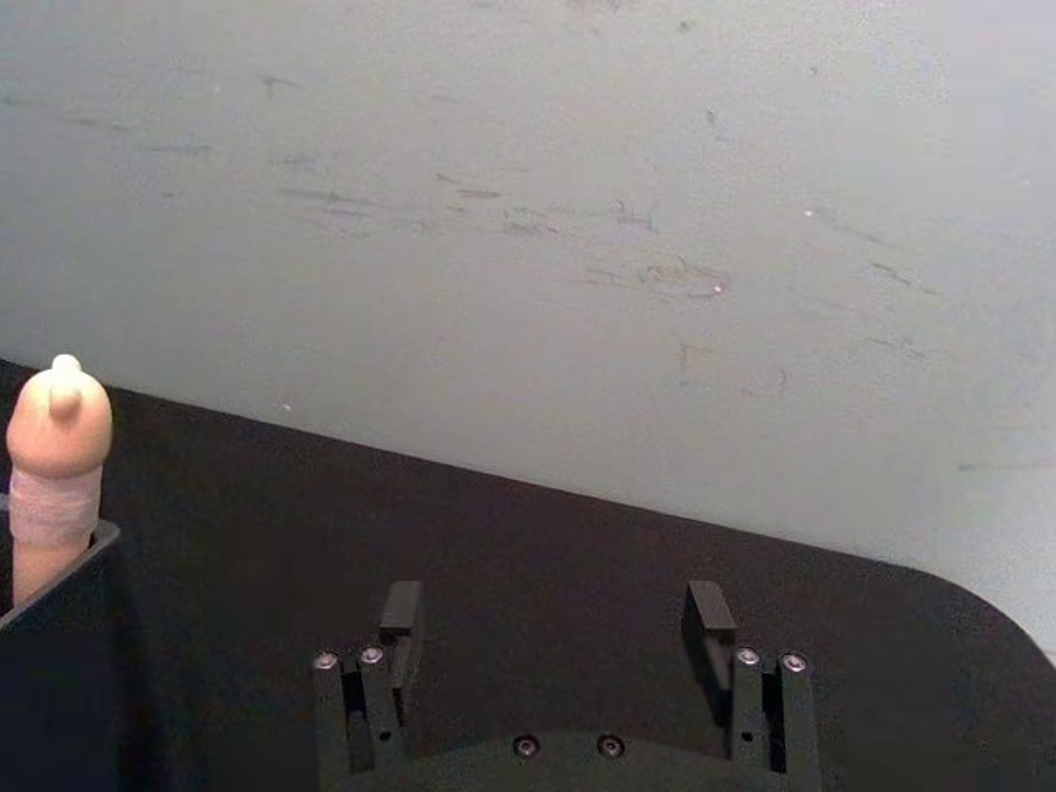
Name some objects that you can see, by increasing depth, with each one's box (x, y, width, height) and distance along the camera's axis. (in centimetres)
beige rubber-tipped object: [7, 355, 105, 251], 11.8 cm
black plastic bin: [0, 521, 120, 271], 13.8 cm

